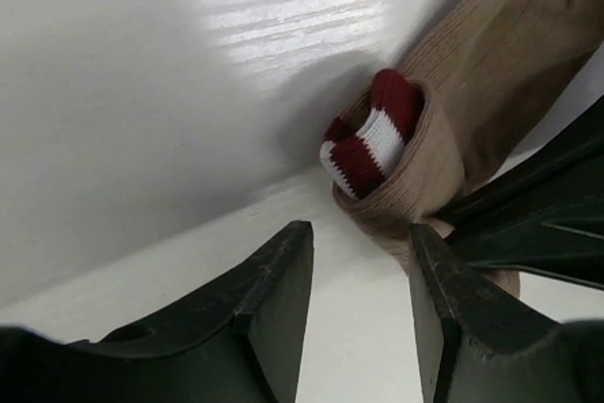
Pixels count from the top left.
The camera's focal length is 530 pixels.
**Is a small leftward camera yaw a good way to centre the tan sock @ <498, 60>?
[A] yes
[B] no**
B

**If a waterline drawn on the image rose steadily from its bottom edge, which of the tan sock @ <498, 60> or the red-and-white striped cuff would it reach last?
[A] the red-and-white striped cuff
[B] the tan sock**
B

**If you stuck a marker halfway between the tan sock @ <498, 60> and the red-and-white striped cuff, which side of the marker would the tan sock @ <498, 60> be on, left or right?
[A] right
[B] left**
A

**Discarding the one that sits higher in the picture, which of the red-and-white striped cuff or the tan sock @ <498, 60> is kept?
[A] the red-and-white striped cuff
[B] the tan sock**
A

